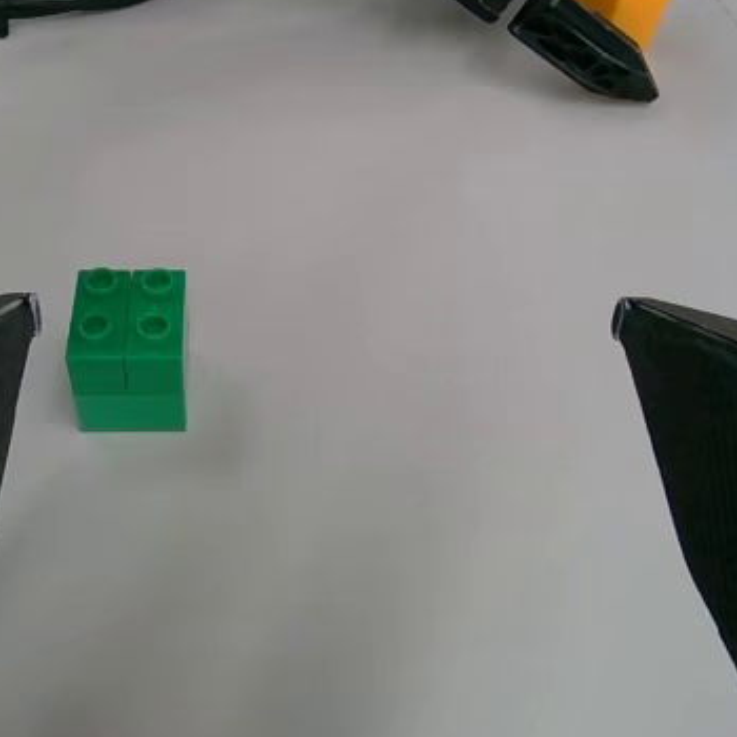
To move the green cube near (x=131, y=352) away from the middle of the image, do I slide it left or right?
left
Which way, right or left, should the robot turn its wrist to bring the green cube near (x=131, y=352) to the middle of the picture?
left
